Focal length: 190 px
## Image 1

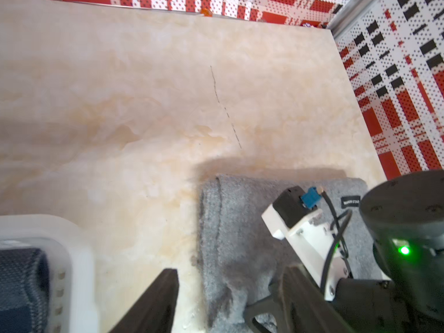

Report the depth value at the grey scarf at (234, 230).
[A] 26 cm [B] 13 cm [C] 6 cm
[A] 26 cm
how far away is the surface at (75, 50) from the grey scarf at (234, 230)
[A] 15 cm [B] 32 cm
[B] 32 cm
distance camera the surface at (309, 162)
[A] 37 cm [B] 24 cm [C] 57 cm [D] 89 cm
[A] 37 cm
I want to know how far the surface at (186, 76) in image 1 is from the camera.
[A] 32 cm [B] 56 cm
[A] 32 cm
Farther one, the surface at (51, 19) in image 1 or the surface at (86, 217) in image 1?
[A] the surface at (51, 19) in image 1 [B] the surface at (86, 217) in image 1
[A] the surface at (51, 19) in image 1
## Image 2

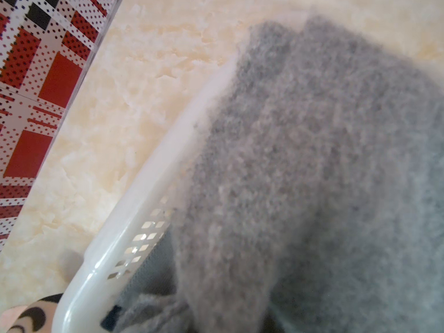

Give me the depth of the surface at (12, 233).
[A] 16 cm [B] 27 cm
[B] 27 cm
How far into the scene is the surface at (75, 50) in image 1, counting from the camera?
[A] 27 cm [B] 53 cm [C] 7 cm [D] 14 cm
[A] 27 cm
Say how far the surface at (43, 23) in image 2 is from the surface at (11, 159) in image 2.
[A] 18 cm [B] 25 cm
[A] 18 cm
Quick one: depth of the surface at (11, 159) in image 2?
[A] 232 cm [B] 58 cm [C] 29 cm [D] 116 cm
[C] 29 cm
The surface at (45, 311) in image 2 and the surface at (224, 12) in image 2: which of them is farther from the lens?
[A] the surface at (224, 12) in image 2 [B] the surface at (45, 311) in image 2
[A] the surface at (224, 12) in image 2
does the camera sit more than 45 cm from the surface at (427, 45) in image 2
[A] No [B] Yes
[A] No
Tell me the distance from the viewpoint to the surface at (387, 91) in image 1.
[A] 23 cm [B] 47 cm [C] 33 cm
[B] 47 cm
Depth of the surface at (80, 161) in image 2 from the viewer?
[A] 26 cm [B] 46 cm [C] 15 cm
[A] 26 cm
